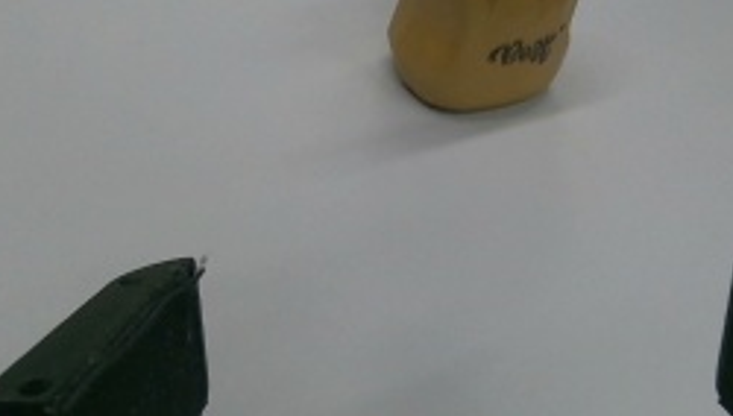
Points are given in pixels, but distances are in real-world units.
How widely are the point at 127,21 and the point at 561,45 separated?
219 millimetres

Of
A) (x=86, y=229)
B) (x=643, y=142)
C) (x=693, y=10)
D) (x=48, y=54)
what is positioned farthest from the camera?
(x=693, y=10)

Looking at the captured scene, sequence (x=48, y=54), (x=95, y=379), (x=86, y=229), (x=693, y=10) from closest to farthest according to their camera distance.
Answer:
1. (x=95, y=379)
2. (x=86, y=229)
3. (x=48, y=54)
4. (x=693, y=10)

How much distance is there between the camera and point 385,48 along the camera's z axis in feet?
1.11

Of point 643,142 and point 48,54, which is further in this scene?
point 48,54

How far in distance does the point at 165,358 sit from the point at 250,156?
7.75 inches

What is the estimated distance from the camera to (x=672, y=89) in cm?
32.8

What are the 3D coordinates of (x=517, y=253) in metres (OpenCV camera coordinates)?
(0.058, 0.018, 0.240)

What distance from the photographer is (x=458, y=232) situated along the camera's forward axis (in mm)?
246

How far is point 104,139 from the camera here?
0.902ft

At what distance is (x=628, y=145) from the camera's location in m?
0.29

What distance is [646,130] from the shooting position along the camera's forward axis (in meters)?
0.30

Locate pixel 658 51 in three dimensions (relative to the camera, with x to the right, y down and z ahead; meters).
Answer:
(0.163, -0.087, 0.354)

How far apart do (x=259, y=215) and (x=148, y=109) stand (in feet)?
0.28

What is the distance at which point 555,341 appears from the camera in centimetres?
21.2

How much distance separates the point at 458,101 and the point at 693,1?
0.21 meters

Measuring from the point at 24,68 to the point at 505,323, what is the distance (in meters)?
0.25

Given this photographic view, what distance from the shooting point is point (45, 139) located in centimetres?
27.3

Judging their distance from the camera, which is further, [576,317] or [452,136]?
[452,136]

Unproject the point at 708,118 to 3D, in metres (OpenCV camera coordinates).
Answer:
(0.170, -0.044, 0.311)

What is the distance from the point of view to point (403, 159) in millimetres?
275

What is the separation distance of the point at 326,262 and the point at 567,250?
0.304 feet

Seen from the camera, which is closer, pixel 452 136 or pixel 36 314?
pixel 36 314
